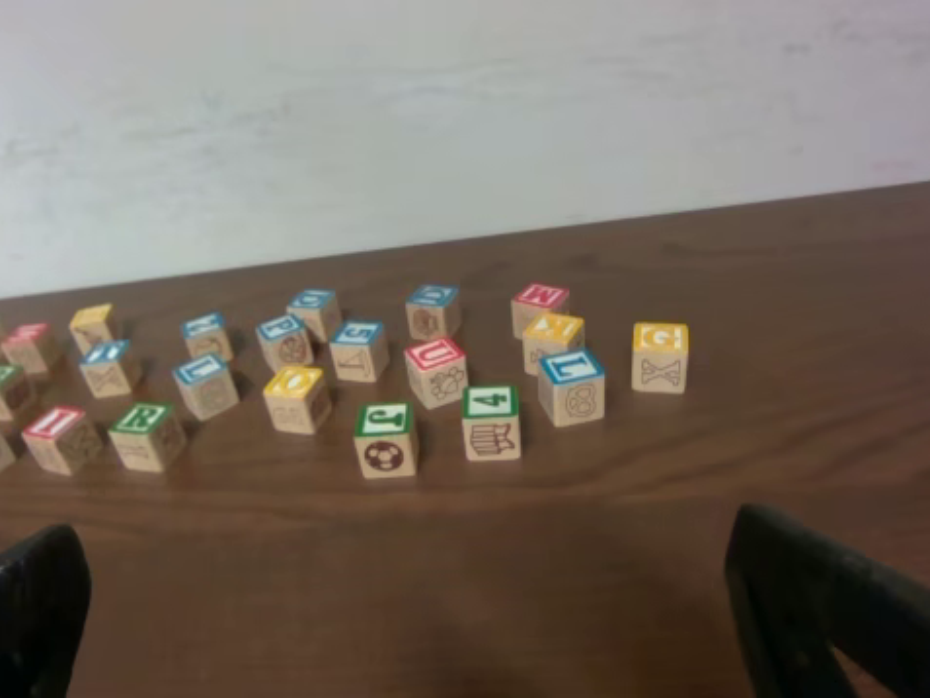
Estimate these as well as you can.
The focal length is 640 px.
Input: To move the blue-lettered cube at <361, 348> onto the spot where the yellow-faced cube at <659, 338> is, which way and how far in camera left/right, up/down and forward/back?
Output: 0.177 meters to the right, 0.006 meters up, 0.048 meters back
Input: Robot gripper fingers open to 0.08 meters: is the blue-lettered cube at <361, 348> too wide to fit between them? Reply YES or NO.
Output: NO
